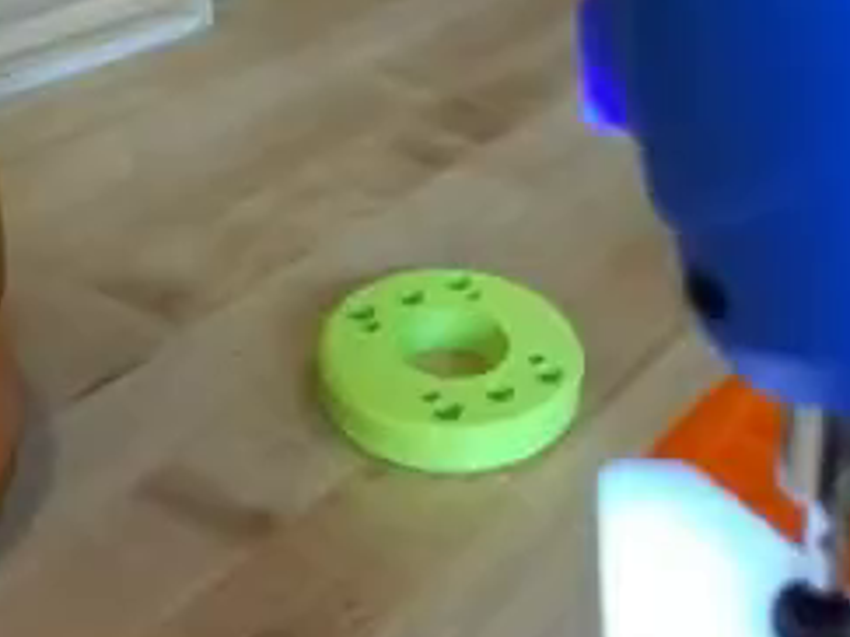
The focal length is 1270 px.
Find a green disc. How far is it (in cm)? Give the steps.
Location: (445, 344)
Edges: (320, 371), (582, 371)
Size in pixels = 582 - 320 = 262 px
Physical size ~ 8.5 cm
Depth = focal length * physical size / size in pixels = 1270 * 8.5 / 262 = 41.2 cm
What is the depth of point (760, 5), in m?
0.119
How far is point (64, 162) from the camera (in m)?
0.529
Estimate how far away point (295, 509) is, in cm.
38.3
